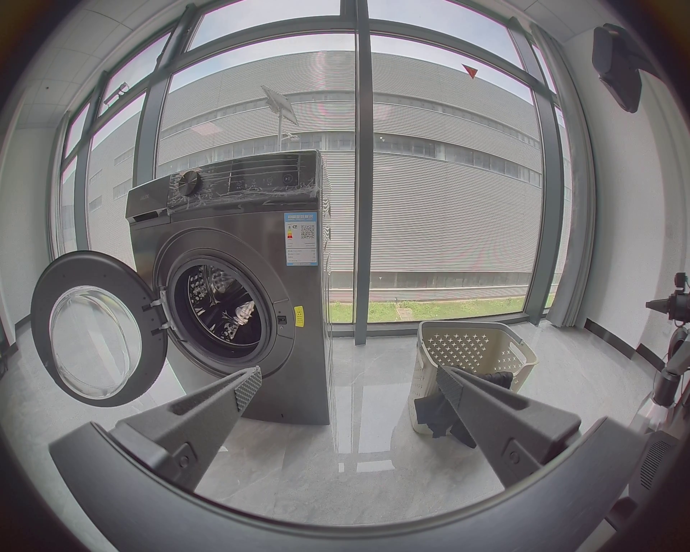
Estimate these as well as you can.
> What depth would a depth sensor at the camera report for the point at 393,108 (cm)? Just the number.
80.4
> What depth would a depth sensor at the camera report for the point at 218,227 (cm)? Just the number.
36.2
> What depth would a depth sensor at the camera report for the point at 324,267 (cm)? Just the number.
43.5
